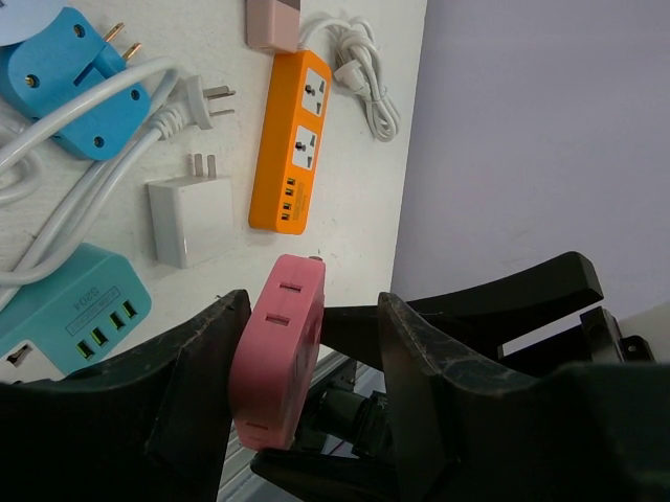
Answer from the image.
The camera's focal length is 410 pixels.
Is pulling the teal charger seen at (79, 309) to the right in the photo a way to move it away from the orange power strip seen at (293, 141)? No.
Picture this frame reflected across its horizontal center line. On which side of the teal charger seen at (79, 309), left or right, does the orange power strip seen at (293, 141) land? Right.
If pixel size alone were used to judge real size, would that method underestimate or overestimate the teal charger seen at (79, 309) relative to the orange power strip seen at (293, 141)? Overestimate.
Suppose the gripper picks items starting from the bottom of the frame and working up. Which of the teal charger seen at (79, 309) or the orange power strip seen at (293, 141) does it pick first? The teal charger.
In a NumPy image array indexed as img[row, col] with row 0 at the top, is the row index of the orange power strip seen at (293, 141) smaller than that of the teal charger seen at (79, 309)? Yes.
First claim: the orange power strip seen at (293, 141) is closer to the camera than the teal charger seen at (79, 309). Second claim: the teal charger seen at (79, 309) is closer to the camera than the orange power strip seen at (293, 141). Which should be accepted, the first claim or the second claim? The second claim.
